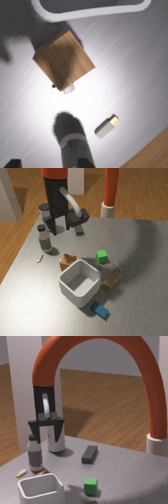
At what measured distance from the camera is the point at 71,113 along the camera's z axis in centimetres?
25.9

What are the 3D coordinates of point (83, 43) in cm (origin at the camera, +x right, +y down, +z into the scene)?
(0.1, -5.2, 22.9)

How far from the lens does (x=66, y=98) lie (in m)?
0.249

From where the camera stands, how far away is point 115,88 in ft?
0.850

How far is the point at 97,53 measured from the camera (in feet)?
0.776

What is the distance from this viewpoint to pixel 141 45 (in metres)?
0.245

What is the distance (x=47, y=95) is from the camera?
0.793 ft

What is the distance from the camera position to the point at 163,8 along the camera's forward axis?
23.3cm

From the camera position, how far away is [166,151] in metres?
1.529

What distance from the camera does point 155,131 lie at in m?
0.304
